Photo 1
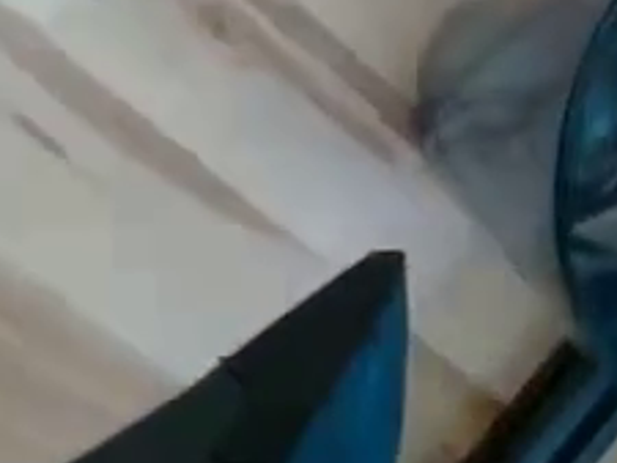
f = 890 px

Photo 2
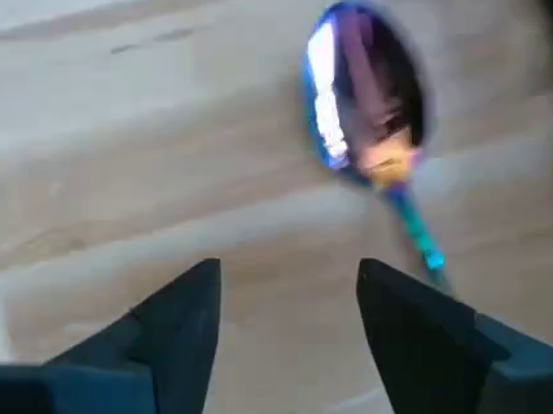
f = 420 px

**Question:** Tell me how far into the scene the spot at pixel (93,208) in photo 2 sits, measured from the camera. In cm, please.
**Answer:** 15.9

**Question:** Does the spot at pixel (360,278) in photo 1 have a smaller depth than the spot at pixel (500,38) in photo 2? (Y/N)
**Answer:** Y

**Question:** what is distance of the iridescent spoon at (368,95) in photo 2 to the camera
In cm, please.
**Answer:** 15.1

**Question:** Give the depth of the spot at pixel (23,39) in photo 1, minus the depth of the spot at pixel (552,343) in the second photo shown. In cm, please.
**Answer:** 4.4

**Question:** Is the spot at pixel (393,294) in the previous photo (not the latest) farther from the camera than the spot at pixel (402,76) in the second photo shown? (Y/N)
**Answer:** N

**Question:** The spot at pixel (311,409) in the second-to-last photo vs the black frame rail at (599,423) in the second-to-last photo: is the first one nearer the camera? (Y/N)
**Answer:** Y

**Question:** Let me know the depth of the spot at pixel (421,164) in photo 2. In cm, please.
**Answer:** 16.4

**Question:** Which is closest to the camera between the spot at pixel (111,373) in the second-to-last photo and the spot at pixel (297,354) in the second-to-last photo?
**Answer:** spot at pixel (297,354) in the second-to-last photo

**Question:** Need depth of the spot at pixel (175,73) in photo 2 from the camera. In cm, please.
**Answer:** 16.4

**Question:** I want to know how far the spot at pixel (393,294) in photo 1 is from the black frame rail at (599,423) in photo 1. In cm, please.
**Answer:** 16.3

